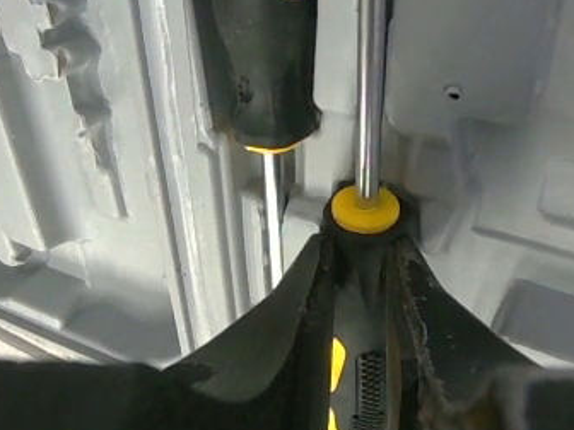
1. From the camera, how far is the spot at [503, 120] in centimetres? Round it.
12 cm
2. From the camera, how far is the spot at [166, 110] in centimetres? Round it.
14 cm
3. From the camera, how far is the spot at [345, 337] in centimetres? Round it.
14 cm
